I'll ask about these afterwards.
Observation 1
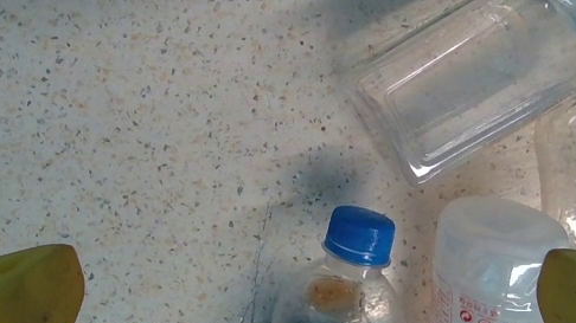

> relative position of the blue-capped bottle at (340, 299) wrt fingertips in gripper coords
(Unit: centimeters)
1.6 cm to the right / 11.5 cm down / 8.9 cm forward
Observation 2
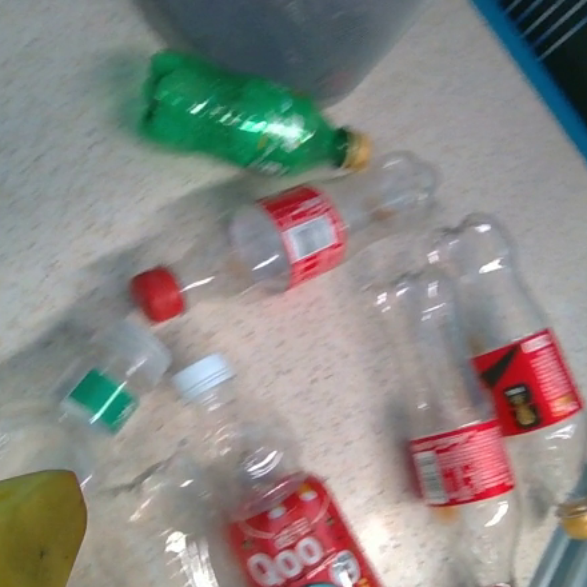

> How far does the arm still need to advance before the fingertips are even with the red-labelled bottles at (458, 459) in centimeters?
18.5 cm
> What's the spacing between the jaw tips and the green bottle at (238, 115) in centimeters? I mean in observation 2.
29.1 cm
